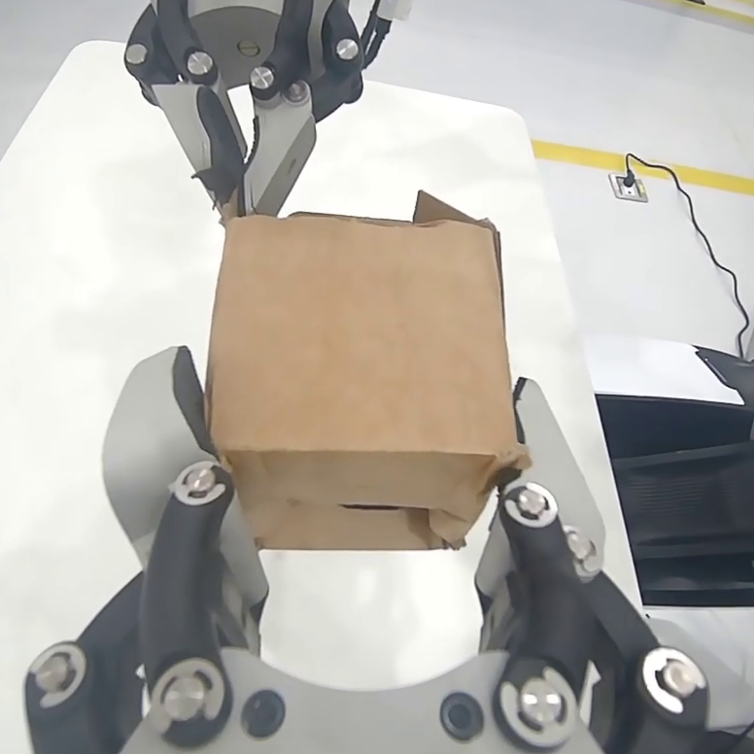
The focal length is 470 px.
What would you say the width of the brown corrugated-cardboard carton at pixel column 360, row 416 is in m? Around 0.07 m
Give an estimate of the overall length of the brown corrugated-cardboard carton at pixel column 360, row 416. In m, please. Around 0.10 m
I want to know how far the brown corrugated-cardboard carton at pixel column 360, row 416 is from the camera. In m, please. Around 0.10 m
